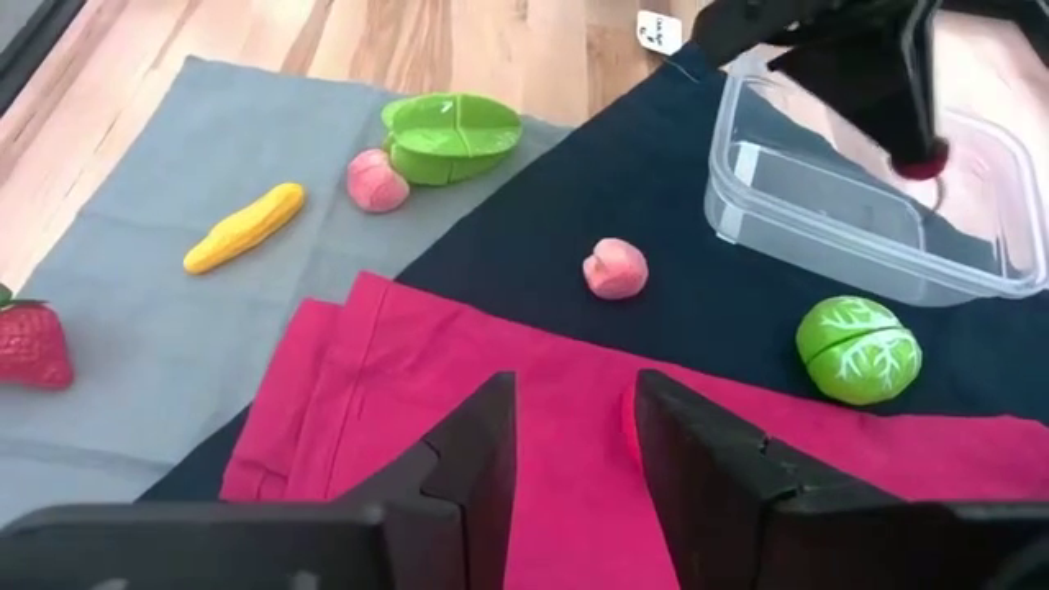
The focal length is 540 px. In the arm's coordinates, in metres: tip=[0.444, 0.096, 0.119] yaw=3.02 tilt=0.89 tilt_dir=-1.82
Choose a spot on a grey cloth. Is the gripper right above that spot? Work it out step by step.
Grey cloth: at (149, 369)
Where the gripper would land: (507, 494)
Offset right in the image: about -0.152 m
Offset up in the image: about 0.046 m
Image right, in the arm's axes = (cos(yaw), sin(yaw)) = (cos(3.02), sin(3.02)) = (-0.993, 0.121)
Image up, in the arm's axes = (-sin(yaw), cos(yaw)) = (-0.121, -0.993)
Move = offset right * image right + offset up * image up = -0.152 * (-0.993, 0.121) + 0.046 * (-0.121, -0.993) = (0.145, -0.064) m
Goal = tip + move = (0.444, 0.096) + (0.145, -0.064) = (0.589, 0.032) m
Distance to move = sqrt(0.145^2 + (-0.064)^2) = 0.158 m
Lined up (within 0.02 m)? 0.158 >= 0.02, so no
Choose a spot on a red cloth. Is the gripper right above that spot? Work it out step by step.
Red cloth: at (541, 412)
Where the gripper would land: (507, 494)
Offset right in the image: about 0.014 m
Offset up in the image: about 0.034 m
Image right, in the arm's axes = (cos(yaw), sin(yaw)) = (cos(3.02), sin(3.02)) = (-0.993, 0.121)
Image up, in the arm's axes = (-sin(yaw), cos(yaw)) = (-0.121, -0.993)
Move = offset right * image right + offset up * image up = 0.014 * (-0.993, 0.121) + 0.034 * (-0.121, -0.993) = (-0.018, -0.032) m
Goal = tip + move = (0.444, 0.096) + (-0.018, -0.032) = (0.426, 0.064) m
Distance to move = sqrt((-0.018)^2 + (-0.032)^2) = 0.037 m
Lined up (within 0.02 m)? 0.037 >= 0.02, so no
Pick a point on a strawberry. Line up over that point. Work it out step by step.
Strawberry: at (33, 343)
Where the gripper would land: (507, 494)
Offset right in the image: about -0.184 m
Offset up in the image: about 0.046 m
Image right, in the arm's axes = (cos(yaw), sin(yaw)) = (cos(3.02), sin(3.02)) = (-0.993, 0.121)
Image up, in the arm's axes = (-sin(yaw), cos(yaw)) = (-0.121, -0.993)
Move = offset right * image right + offset up * image up = -0.184 * (-0.993, 0.121) + 0.046 * (-0.121, -0.993) = (0.177, -0.068) m
Goal = tip + move = (0.444, 0.096) + (0.177, -0.068) = (0.621, 0.028) m
Distance to move = sqrt(0.177^2 + (-0.068)^2) = 0.190 m
Lined up already (within 0.02 m)? 0.190 >= 0.02, so no
